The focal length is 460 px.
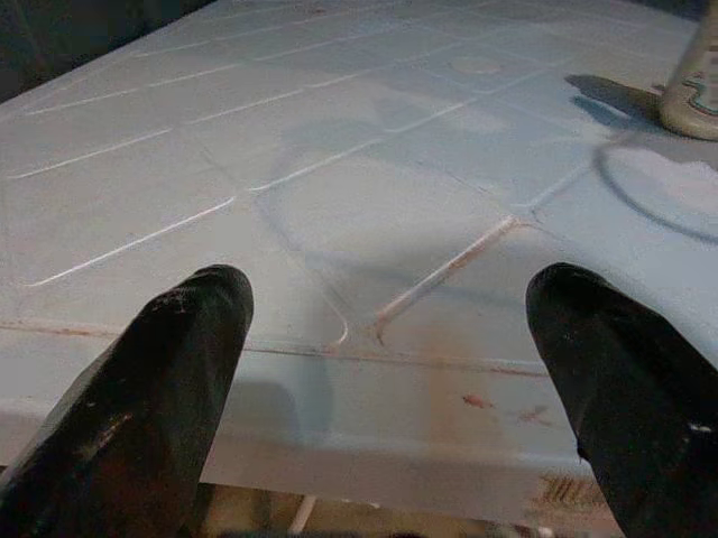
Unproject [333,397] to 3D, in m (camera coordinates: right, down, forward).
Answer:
(-0.009, 0.042, 0.148)

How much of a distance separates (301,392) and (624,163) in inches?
9.33

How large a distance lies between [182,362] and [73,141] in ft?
1.00

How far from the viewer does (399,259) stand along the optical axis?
202mm

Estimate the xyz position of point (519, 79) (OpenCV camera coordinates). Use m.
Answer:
(0.133, -0.160, 0.390)

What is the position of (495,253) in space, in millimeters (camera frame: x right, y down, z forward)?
(59, -6, 205)

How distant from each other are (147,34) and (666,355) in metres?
0.62

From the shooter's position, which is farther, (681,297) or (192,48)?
(192,48)

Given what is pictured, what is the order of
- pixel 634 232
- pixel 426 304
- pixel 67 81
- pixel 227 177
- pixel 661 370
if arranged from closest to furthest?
pixel 661 370, pixel 426 304, pixel 634 232, pixel 227 177, pixel 67 81

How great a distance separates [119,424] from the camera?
5.7 centimetres

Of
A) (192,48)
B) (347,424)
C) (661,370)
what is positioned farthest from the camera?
(192,48)

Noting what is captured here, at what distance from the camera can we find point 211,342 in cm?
8.0

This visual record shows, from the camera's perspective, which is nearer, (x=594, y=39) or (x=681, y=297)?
(x=681, y=297)

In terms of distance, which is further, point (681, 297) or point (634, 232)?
point (634, 232)

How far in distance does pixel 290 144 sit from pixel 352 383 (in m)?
0.19

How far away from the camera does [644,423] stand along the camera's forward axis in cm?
6.5

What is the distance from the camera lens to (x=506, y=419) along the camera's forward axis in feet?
0.46

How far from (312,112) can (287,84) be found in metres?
0.07

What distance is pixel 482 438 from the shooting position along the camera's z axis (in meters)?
0.14

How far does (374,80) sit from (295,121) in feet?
0.34

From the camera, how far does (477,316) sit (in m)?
0.17

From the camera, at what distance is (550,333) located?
0.302ft

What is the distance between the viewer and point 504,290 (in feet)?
0.61
